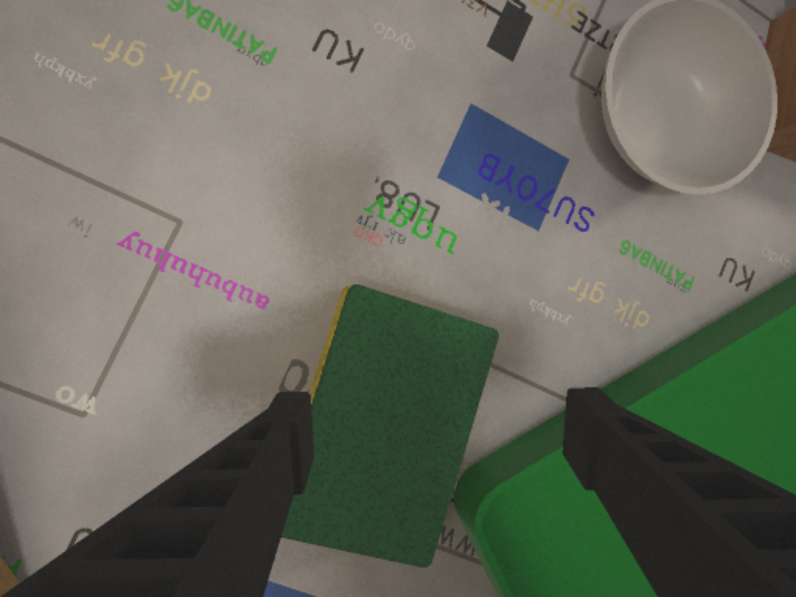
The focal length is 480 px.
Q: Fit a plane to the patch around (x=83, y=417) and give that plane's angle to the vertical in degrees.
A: about 90°
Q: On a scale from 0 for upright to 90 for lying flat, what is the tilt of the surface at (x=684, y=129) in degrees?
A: about 90°
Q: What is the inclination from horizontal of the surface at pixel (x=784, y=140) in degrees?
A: about 90°
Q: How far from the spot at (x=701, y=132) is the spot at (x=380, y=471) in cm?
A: about 22.7 centimetres
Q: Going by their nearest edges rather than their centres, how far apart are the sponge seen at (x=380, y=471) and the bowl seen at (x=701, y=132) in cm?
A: about 9.8 centimetres
